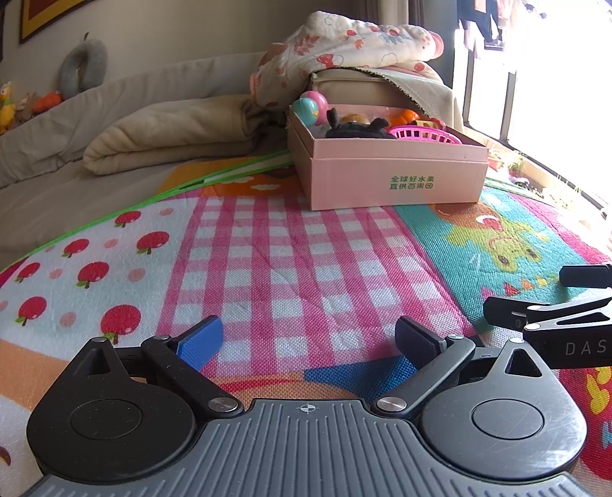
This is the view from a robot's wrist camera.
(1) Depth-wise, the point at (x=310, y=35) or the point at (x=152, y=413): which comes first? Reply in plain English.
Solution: The point at (x=152, y=413) is closest.
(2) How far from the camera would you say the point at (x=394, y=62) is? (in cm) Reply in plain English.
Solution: Somewhere near 41.0 cm.
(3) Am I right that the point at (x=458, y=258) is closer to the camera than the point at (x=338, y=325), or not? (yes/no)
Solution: no
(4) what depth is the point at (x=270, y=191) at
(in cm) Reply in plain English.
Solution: 29.3 cm.
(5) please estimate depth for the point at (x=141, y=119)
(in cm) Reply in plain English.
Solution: Maybe 50.9 cm.
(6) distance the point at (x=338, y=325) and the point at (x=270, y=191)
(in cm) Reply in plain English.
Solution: Around 18.2 cm, point to point.
